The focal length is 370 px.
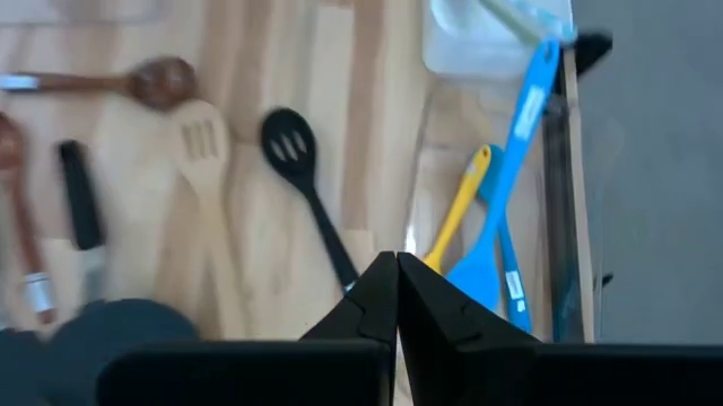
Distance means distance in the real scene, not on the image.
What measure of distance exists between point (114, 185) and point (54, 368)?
0.172 m

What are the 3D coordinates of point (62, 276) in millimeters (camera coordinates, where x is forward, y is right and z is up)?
(353, -289, -70)

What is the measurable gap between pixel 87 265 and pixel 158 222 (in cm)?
7.6

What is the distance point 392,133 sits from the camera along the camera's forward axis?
409 millimetres

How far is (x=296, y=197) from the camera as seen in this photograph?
0.386 meters

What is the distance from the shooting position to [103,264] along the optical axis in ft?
1.174

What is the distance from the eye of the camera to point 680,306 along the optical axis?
1.290 m

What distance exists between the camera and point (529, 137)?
309 millimetres

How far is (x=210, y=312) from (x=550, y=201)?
1.212 feet

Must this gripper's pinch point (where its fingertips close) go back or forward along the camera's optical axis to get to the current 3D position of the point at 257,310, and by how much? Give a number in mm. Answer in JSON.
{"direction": "forward", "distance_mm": 249}

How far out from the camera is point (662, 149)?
1.435 meters

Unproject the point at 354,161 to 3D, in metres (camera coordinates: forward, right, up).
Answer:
(0.399, -0.008, 0.046)

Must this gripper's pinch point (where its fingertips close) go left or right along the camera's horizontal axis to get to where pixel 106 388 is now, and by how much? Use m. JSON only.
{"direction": "left", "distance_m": 0.036}

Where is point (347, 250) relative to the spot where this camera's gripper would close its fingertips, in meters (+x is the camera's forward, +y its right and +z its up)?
(0.268, -0.025, -0.029)

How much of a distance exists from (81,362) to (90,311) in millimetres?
48

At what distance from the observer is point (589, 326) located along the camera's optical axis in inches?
14.21

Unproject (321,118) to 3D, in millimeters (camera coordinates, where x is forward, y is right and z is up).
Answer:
(408, -45, 95)

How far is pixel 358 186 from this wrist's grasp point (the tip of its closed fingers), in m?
0.287

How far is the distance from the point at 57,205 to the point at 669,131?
190.2 centimetres

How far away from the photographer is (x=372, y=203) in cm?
39.0

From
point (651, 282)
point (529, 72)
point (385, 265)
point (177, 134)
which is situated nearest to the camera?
point (385, 265)

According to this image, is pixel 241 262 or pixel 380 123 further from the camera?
pixel 380 123

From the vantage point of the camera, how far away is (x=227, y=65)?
1.364 feet

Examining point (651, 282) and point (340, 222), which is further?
point (651, 282)

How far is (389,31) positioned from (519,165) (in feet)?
0.775

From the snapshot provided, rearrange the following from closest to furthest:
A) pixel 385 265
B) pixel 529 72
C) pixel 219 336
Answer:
pixel 385 265 < pixel 529 72 < pixel 219 336

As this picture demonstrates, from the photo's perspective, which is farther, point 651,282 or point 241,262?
point 651,282
